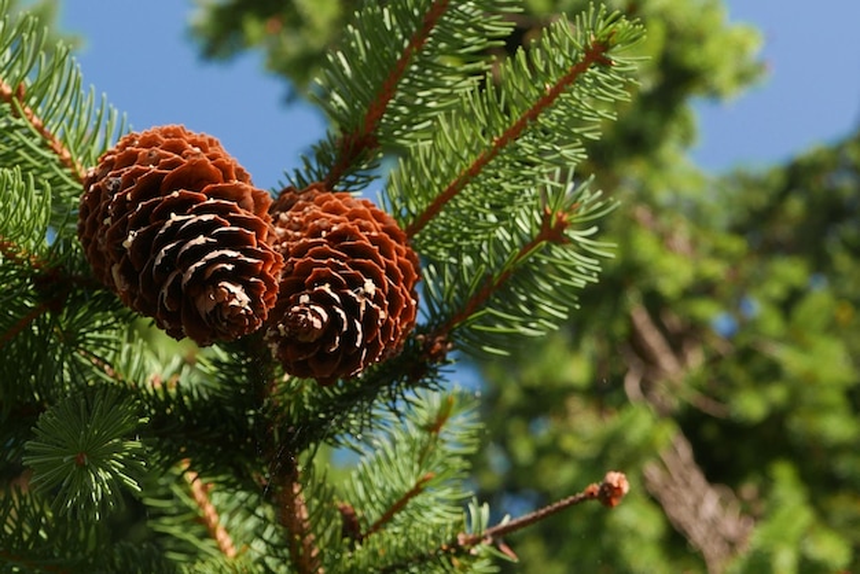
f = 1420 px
The true width of the pine cone @ x=180, y=235 is forty-six millimetres.
Tip to tip, the pair of pine cones measures about ninety-seven millimetres.
Seen from the camera, the pine cone @ x=180, y=235 lies at a depth of three hundred seventy-nine millimetres.
Comparing the spruce tree branch @ x=510, y=135 with the pair of pine cones, the nearer to the camera is the pair of pine cones.
